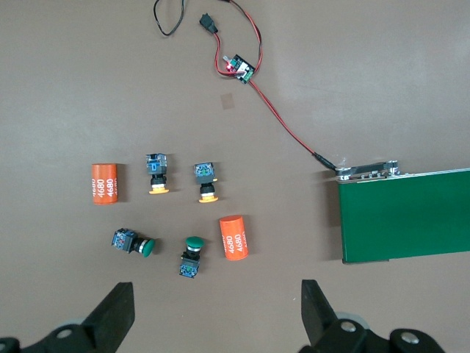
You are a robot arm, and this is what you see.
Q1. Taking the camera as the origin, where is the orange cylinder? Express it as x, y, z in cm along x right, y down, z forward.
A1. (-0.1, 11.1, 55.7)

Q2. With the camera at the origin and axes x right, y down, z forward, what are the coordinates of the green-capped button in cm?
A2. (-9.3, 15.8, 58.3)

